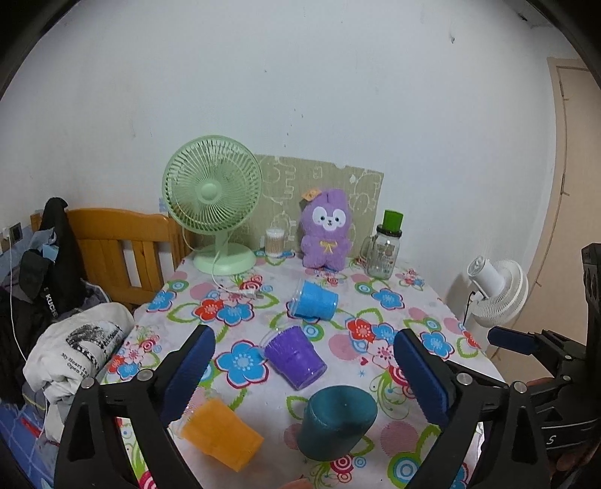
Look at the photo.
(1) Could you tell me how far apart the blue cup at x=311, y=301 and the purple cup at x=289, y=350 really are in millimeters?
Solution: 137 millimetres
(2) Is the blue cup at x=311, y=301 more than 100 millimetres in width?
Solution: no
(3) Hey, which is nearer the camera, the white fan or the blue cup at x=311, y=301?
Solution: the blue cup
